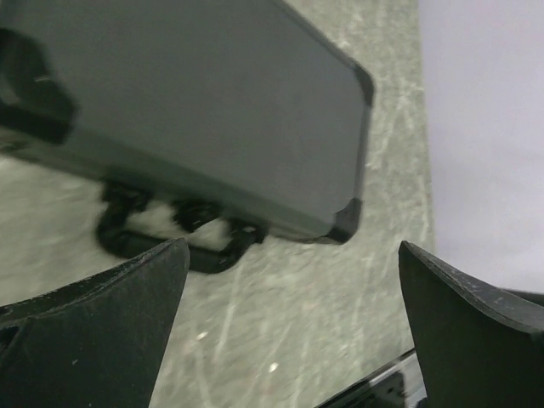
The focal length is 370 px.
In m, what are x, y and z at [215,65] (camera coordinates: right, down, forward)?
(-0.043, -0.108, 0.291)

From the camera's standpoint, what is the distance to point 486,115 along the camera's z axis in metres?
0.632

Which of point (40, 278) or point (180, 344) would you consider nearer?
point (40, 278)

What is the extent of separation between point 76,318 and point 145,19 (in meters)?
0.236

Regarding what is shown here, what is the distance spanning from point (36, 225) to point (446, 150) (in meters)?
0.666

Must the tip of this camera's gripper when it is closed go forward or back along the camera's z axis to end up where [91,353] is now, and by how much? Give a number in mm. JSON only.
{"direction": "back", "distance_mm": 62}

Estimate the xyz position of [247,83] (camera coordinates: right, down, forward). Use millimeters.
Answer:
(-19, -100, 309)

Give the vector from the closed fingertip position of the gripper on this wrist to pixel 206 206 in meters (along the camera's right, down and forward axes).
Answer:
(-0.061, -0.017, 0.159)

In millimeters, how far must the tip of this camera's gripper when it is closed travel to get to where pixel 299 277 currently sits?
324

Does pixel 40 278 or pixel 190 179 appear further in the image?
pixel 40 278

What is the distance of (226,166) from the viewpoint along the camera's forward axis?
28.8 centimetres

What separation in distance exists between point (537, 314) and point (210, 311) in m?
0.343

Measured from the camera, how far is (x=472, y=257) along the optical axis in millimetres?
655

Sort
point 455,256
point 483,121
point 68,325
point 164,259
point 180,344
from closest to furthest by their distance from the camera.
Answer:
point 68,325
point 164,259
point 180,344
point 483,121
point 455,256

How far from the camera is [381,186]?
0.598 meters

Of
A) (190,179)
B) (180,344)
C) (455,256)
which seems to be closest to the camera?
(190,179)

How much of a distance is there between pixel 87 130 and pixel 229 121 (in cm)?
10.3

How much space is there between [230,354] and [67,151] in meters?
0.265

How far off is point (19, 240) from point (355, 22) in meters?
0.538

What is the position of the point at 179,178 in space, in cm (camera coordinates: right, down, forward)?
(-6.4, -1.8, 26.4)

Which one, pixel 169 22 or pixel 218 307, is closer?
pixel 169 22

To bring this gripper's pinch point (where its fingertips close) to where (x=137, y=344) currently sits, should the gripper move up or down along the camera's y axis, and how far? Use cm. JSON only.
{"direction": "down", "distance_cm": 2.2}

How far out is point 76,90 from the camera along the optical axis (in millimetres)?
226

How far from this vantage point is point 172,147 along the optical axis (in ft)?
0.857

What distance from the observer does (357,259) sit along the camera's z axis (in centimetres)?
53.9

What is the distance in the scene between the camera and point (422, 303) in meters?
0.114

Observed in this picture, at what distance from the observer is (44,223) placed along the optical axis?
0.980 feet
